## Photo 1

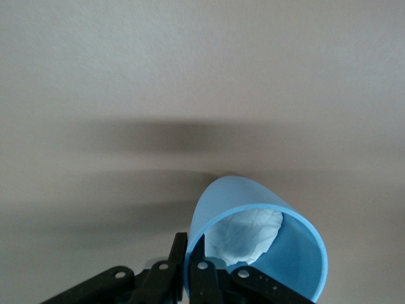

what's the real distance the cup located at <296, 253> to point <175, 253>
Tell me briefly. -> About 9 cm apart.
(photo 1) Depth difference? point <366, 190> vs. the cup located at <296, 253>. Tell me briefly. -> It's 10 cm deeper.
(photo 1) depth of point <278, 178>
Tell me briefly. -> The depth is 25 cm.
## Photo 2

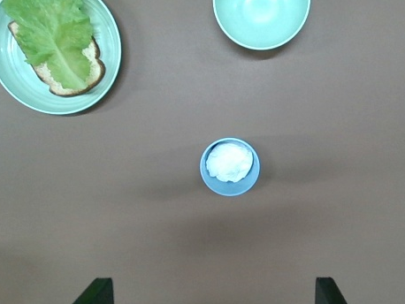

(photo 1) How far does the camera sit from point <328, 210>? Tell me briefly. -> Roughly 28 cm from the viewpoint.
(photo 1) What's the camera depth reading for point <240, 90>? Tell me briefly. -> Looks like 22 cm.
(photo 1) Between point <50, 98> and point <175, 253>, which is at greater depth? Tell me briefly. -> Point <50, 98> sits farther back.
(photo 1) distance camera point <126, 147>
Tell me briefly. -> 22 cm or so.
